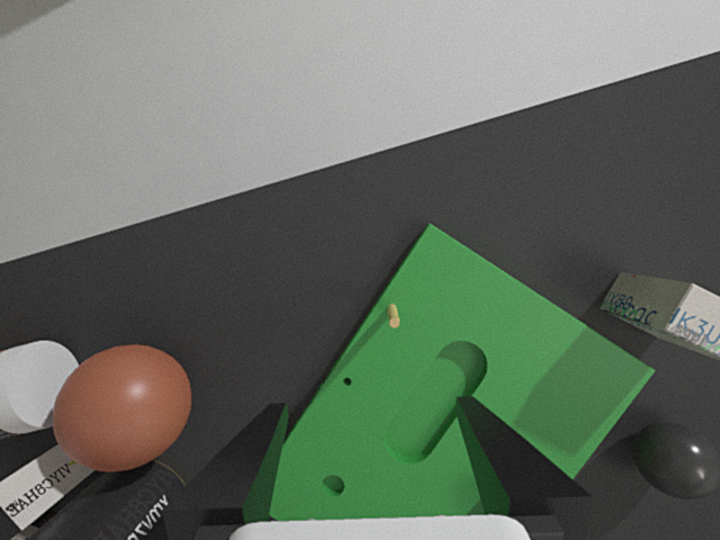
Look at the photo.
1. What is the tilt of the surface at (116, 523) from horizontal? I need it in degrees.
90 degrees.
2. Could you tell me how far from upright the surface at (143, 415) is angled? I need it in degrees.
42 degrees.
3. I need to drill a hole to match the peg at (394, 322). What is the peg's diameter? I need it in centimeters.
0.5cm.
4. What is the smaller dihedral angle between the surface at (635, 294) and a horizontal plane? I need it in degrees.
90 degrees.
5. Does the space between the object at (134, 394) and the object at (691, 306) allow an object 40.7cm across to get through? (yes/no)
No.
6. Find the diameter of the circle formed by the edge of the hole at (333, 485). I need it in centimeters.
1.4cm.
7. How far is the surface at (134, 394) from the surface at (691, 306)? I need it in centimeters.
27.0cm.
